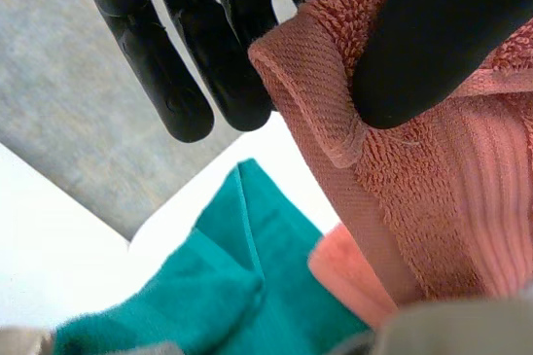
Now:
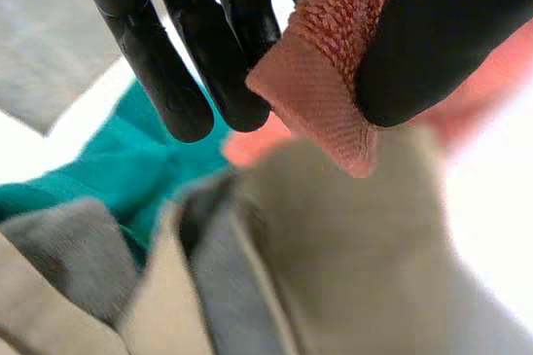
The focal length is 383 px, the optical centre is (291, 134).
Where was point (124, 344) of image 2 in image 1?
out of view
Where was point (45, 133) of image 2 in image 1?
[130, 240]
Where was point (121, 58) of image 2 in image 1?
[207, 165]
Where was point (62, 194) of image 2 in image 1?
[141, 328]
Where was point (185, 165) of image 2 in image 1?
[271, 296]
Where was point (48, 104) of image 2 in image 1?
[136, 209]
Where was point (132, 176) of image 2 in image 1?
[214, 307]
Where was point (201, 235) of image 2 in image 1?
out of view
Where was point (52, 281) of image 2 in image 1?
out of view
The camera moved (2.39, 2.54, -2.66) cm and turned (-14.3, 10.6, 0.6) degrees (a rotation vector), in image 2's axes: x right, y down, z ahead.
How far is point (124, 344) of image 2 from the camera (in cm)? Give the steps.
In image 1: out of view, so can't triangulate
Depth ≈ 17.3 cm
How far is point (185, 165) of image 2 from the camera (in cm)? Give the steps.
In image 1: (271, 296)
Lens distortion: small
Corrected for the turn = (271, 296) rotated by (14.3, -10.6, -0.6) degrees = (203, 195)
Shift in y = 195 - 165 = 30 px
Pixels from centre = 195 - 134 = 61 px
Depth = (focal length × move down - pixels from centre × move ahead) / shift = (383 × 2.54 - 61 × (-2.66)) / 30 = (972.82 - (-162.26)) / 30 = 1135.08 / 30 = 37.8 cm
